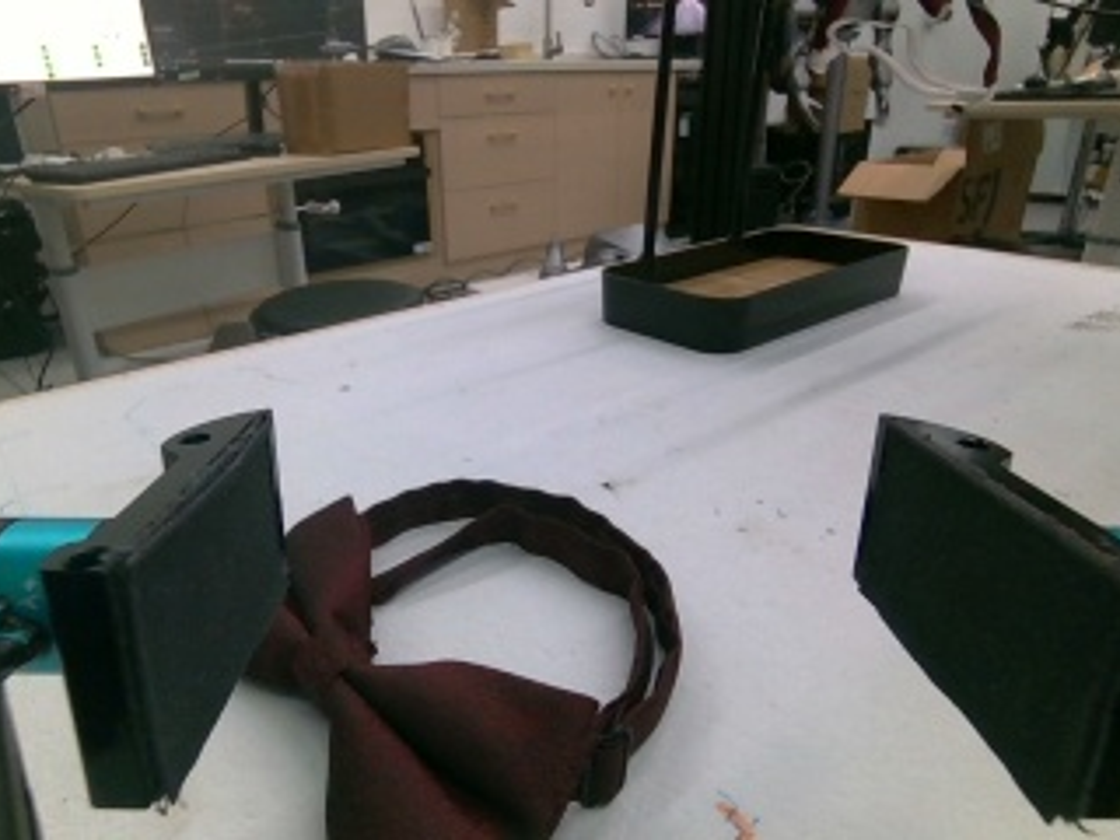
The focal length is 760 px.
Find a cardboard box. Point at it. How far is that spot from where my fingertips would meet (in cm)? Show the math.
Where the fingertips would meet: pixel (562, 470), depth: about 11.4 cm
Cardboard box: pixel (344, 96), depth: about 157.1 cm
Forward = object depth - fingertip depth = 157.1 - 11.4 = 145.7 cm
Right of the fingertips: about -32.7 cm
Down from the fingertips: about -68.0 cm
Straight-line distance = sqrt(forward^2 + right^2 + down^2) = sqrt(145.7^2 + (-32.7)^2 + (-68.0)^2) = 164.1 cm
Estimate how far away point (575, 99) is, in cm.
309.8
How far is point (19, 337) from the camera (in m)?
2.329
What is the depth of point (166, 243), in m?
1.837
